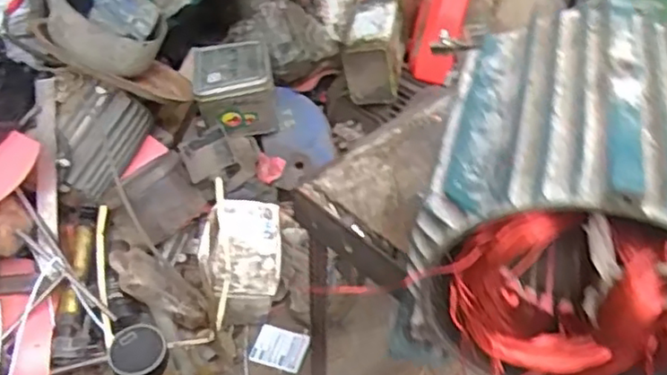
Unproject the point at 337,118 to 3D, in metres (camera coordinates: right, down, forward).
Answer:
(0.007, -0.121, 1.143)

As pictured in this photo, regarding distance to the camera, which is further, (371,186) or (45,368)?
(45,368)

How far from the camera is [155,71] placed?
110.6cm

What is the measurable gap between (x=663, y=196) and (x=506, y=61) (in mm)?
161

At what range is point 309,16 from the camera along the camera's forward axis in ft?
3.699

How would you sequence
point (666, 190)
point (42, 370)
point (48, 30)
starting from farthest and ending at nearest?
point (48, 30), point (42, 370), point (666, 190)

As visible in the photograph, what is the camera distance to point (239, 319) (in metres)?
0.950

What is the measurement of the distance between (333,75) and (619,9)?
0.802 m

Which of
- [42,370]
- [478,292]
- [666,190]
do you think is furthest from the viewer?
[42,370]

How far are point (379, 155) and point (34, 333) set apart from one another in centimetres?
57.2

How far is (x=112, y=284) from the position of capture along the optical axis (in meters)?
0.940

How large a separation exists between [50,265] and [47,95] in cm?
26.1

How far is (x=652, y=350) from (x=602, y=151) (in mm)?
123

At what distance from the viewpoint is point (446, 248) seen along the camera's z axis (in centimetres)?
34.1

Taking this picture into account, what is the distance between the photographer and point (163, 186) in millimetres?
959

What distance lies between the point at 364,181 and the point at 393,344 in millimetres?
187

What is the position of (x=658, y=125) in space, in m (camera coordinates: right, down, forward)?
(0.166, -0.032, 0.331)

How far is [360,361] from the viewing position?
37.70 inches

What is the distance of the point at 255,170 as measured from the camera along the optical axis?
1.039m

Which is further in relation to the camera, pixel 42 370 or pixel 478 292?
pixel 42 370

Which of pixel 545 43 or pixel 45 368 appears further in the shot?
pixel 45 368

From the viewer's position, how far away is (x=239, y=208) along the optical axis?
0.963 m

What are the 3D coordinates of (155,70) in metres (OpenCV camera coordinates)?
(-0.303, -0.200, 1.104)
